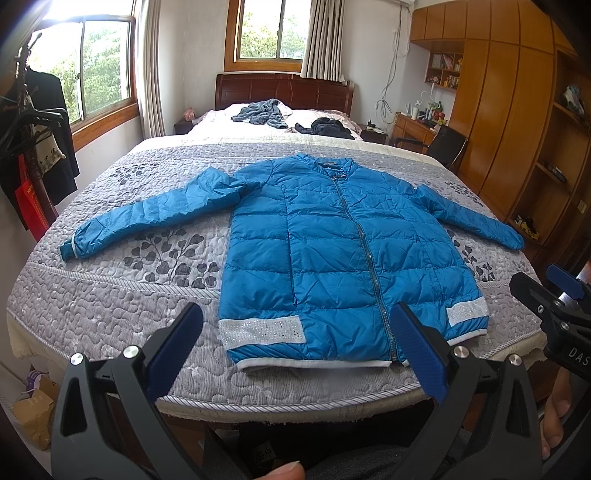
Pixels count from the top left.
Okay, the bed at (110, 314) versus the spot at (185, 199): which one's closer to the camera?
the bed at (110, 314)
What's the distance from my viewpoint to the spot at (197, 323) (m)? No need to be exact.
0.10 m
How far into the scene is the spot at (207, 89), counting from the camera (m)? No need to be exact.
2.35 m
From the camera's point of view, how much farther is the blue puffer jacket at (332, 259) than the spot at (235, 303) (m)? No need to be exact.
0.06 m
depth of the spot at (282, 80)
Answer in m. No need to be exact.
2.33 m
what depth is the spot at (398, 76) at
Answer in m. No need to be exact.
2.27 m
